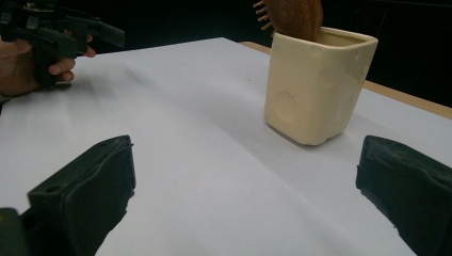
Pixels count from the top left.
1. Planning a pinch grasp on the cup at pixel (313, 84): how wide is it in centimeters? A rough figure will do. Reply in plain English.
About 10 cm, judging by the image.
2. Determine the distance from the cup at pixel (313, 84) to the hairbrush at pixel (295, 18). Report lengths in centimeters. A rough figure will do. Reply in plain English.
approx 7 cm
